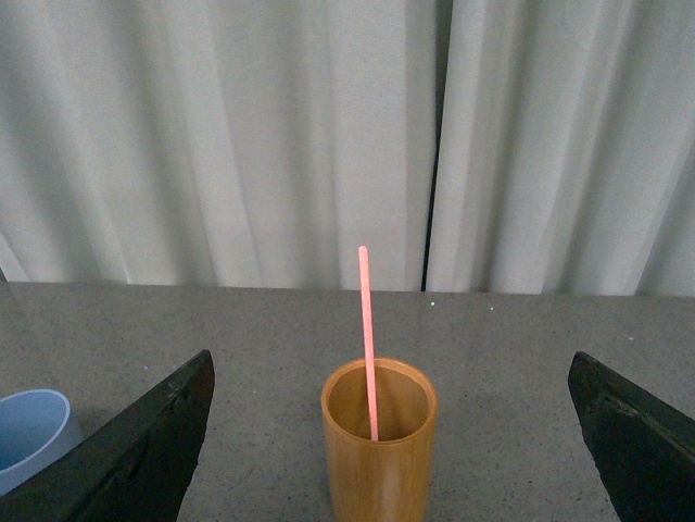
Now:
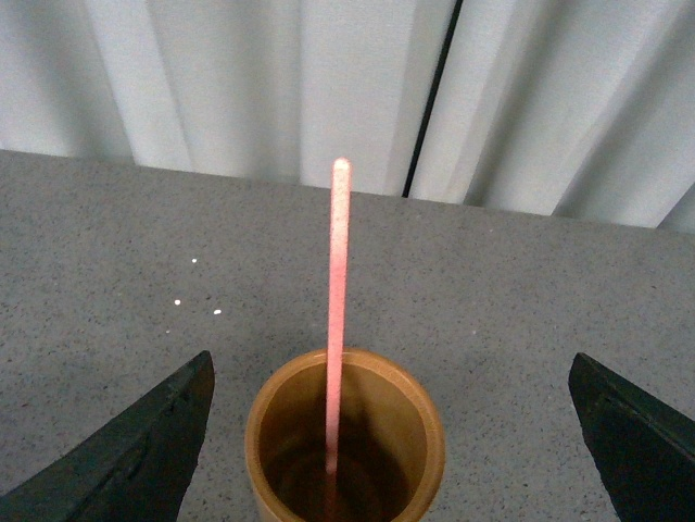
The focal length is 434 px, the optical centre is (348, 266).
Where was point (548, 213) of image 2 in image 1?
[538, 292]
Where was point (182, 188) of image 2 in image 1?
[256, 299]
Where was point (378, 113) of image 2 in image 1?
[393, 231]
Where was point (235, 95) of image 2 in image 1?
[292, 230]
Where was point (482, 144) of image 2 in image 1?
[473, 244]
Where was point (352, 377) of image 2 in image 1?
[383, 379]
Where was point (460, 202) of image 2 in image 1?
[466, 291]
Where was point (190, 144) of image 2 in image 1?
[261, 266]
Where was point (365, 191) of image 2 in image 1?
[390, 290]
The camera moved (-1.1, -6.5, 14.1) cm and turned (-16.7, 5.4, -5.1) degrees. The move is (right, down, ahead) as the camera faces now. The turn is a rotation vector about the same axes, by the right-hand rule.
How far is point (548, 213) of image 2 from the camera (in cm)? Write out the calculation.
Same point in image 1: (538, 292)
Lens distortion: small
Corrected for the turn = (538, 292) rotated by (16.7, -5.4, 5.1) degrees = (497, 180)
Disparity in x = 497 - 548 = -51 px
Pixels from centre = 497 - 348 = 149 px
Depth = (focal length * move right - pixels from centre * move ahead) / disparity = (434 * (-1.1) - 149 * 14.1) / (-51) = (-477.4 - 2100.9) / (-51) = -2578.3 / (-51) = 50.6 cm
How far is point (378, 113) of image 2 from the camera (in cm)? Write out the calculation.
Same point in image 1: (393, 231)
Lens distortion: small
Corrected for the turn = (393, 231) rotated by (16.7, -5.4, 5.1) degrees = (362, 100)
Disparity in x = 362 - 378 = -16 px
Pixels from centre = 362 - 348 = 14 px
Depth = (focal length * move right - pixels from centre * move ahead) / disparity = (434 * (-1.1) - 14 * 14.1) / (-16) = (-477.4 - 197.4) / (-16) = -674.8 / (-16) = 42.2 cm
